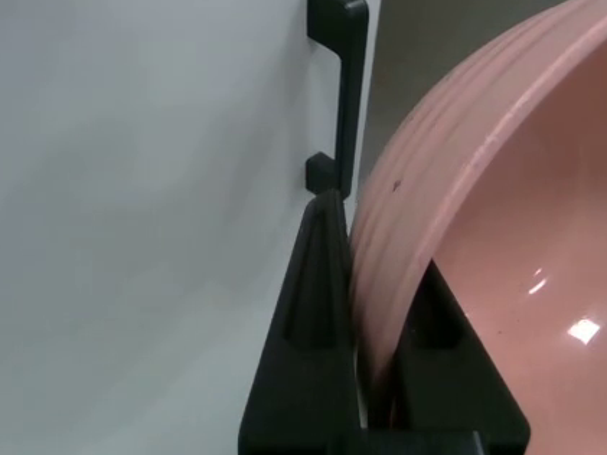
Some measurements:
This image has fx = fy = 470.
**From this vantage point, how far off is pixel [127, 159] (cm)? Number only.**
16

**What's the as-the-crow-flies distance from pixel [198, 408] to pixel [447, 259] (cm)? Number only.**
20

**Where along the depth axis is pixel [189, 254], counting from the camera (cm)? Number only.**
20

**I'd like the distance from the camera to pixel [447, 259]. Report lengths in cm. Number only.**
15

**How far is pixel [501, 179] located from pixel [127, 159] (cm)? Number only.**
12

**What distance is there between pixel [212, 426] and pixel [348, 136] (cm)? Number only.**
22

